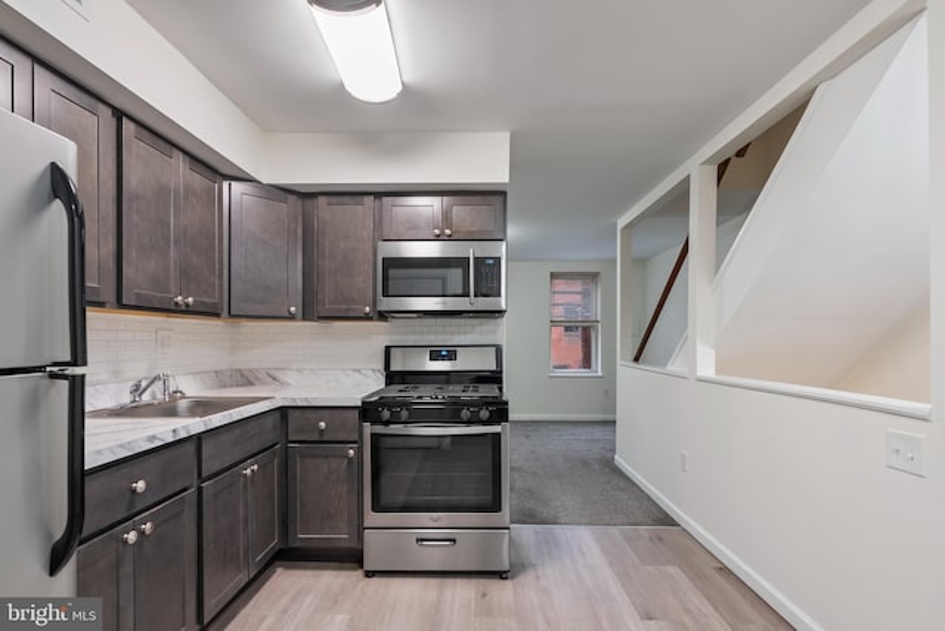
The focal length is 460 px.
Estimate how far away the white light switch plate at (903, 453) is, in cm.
149.7
